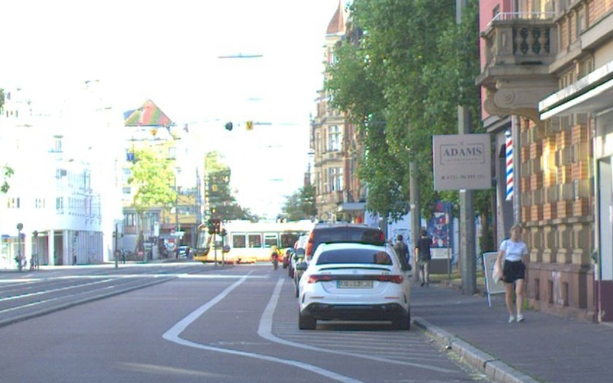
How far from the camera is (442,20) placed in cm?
6644

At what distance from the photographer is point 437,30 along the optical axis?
68.7 meters

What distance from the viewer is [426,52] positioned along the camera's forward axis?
6903 cm

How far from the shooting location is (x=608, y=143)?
42.1 meters

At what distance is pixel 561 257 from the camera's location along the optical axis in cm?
4916
